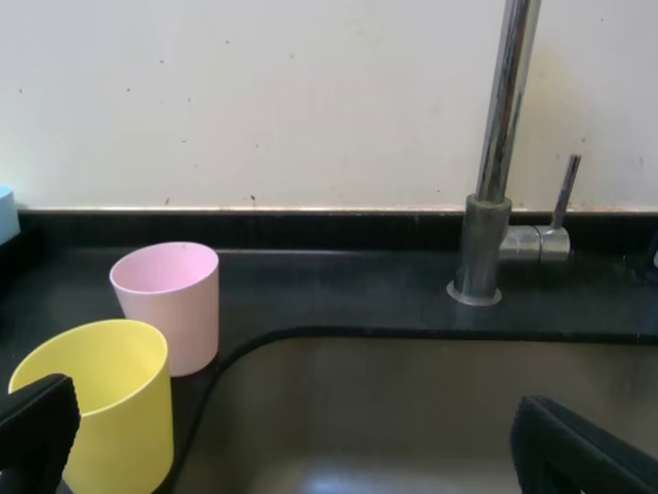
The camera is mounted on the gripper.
**With a barrier placed midway between the pink cup and the faucet, which side of it in the image, right or left, would the arm reach to grab the pink cup?
[A] right
[B] left**
B

**Pushing the faucet in a straight line until it touches the pink cup: which way does the faucet travel in the camera's view, left or right?
[A] right
[B] left**
B

**Moving your eyes downward from the top of the picture, which do you hit first: the faucet or the pink cup?
[A] the pink cup
[B] the faucet**
B

**With a gradient filter shading the lower part of the frame, which of the pink cup or the faucet receives heavier shading?
[A] the faucet
[B] the pink cup**
B

